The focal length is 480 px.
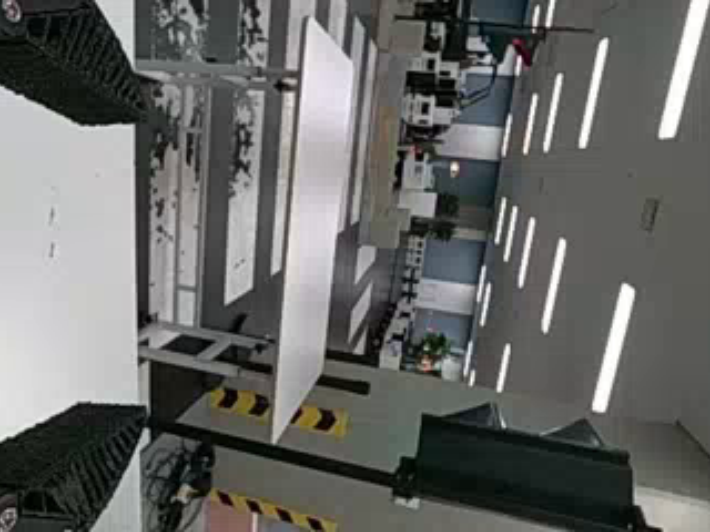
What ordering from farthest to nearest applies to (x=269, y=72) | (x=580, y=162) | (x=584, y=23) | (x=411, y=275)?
1. (x=411, y=275)
2. (x=584, y=23)
3. (x=580, y=162)
4. (x=269, y=72)

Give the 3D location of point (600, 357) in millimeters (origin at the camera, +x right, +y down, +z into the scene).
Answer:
(2155, 814, 4367)

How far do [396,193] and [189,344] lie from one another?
25.326ft

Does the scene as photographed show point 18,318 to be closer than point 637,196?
Yes

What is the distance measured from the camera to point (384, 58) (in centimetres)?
623.8

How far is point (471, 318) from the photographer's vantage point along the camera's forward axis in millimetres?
11988

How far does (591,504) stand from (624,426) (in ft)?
4.638

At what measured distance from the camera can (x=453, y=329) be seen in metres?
12.068

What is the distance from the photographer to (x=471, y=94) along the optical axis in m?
10.585

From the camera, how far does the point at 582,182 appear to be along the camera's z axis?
5.772 m

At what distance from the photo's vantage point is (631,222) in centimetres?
420.7

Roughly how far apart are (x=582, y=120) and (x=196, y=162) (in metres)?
5.530

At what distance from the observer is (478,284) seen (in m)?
11.908

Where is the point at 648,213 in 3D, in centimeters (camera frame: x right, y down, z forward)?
(227.4, -40.7, 385.2)

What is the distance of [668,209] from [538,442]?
104.81 inches

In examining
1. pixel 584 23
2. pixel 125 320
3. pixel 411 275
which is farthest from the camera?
pixel 411 275

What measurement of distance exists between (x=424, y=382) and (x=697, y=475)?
4.642 ft

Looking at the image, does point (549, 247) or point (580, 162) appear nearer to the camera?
point (580, 162)

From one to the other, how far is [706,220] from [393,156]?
14.791 feet

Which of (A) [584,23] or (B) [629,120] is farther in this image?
(A) [584,23]

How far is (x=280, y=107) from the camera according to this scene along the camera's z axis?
10.094 feet

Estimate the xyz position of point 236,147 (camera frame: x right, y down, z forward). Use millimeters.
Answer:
(-635, -633, 2525)

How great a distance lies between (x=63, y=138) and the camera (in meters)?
0.473
